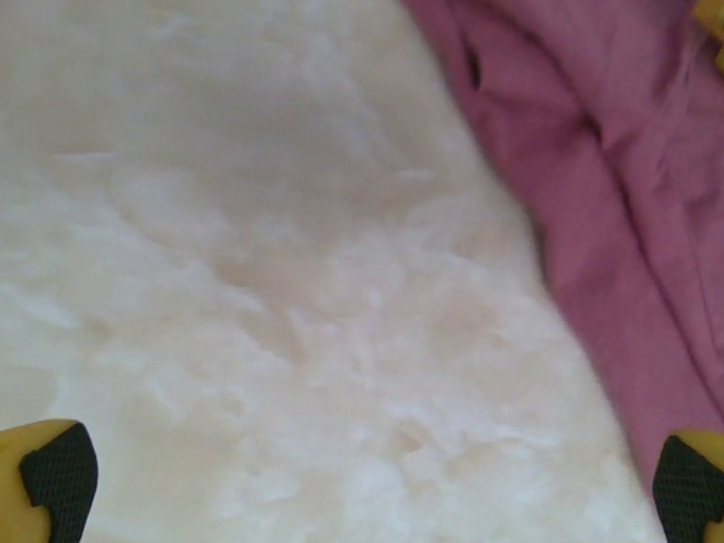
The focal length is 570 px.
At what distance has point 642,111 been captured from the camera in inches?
9.34

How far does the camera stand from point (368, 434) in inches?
8.57

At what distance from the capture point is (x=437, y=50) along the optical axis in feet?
0.815

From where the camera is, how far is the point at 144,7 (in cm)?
22.8

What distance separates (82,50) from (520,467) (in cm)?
24.0

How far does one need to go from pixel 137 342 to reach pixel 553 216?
0.569 ft

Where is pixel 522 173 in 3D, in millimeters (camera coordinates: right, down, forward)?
(68, -42, 238)

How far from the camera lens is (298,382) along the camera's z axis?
0.709 ft

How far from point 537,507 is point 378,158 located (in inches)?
6.08

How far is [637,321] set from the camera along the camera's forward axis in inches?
9.66

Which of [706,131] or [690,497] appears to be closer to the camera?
[690,497]

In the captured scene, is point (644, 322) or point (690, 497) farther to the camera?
point (644, 322)

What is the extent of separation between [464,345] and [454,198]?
61 millimetres

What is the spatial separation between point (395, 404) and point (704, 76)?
0.209 meters

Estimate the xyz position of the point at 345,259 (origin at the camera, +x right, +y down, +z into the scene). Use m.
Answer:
(-0.007, -0.005, 0.227)

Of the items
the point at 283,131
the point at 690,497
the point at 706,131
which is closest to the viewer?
the point at 690,497

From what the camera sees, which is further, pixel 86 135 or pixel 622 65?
pixel 622 65

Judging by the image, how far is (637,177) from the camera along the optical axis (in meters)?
0.236

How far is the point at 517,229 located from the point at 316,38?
119mm

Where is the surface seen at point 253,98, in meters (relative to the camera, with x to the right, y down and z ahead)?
(-0.045, -0.071, 0.230)

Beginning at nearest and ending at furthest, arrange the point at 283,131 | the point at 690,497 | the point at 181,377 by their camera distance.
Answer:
the point at 690,497 → the point at 181,377 → the point at 283,131

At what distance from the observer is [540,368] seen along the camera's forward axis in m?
0.234

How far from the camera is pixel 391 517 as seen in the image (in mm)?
215
